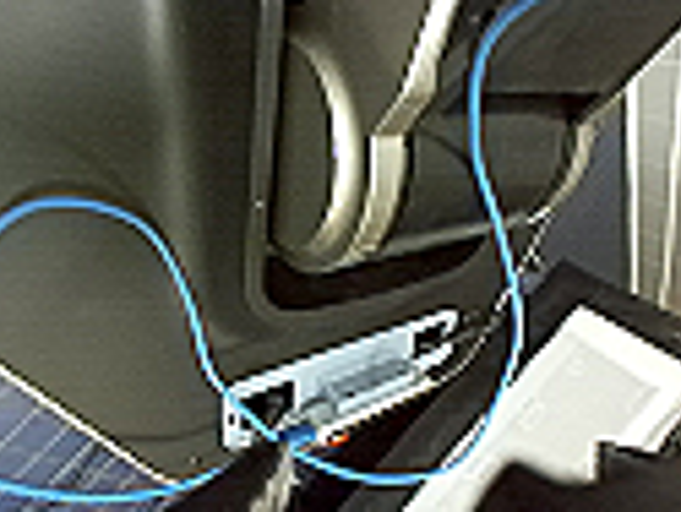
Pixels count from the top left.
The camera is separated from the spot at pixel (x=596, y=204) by 52 in.
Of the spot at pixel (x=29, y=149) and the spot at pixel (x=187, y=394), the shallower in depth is the spot at pixel (x=29, y=149).
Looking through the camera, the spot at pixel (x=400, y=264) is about 14 in away.
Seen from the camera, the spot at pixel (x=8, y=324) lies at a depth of 9 in.
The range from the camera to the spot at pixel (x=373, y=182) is 8 in.
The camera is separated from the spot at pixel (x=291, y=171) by 9 in.
